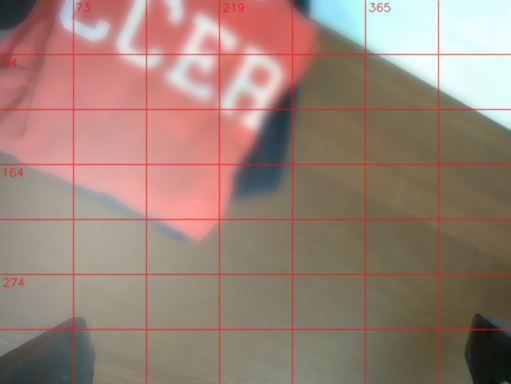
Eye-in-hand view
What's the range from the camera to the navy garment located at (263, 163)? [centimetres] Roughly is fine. 38 centimetres.
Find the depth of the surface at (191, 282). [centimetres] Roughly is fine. 37 centimetres.
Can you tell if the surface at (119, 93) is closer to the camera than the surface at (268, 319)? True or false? True.
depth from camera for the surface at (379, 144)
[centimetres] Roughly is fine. 42 centimetres.
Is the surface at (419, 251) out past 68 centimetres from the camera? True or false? False.
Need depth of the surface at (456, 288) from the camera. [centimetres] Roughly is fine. 42 centimetres.
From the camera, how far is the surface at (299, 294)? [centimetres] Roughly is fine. 39 centimetres.
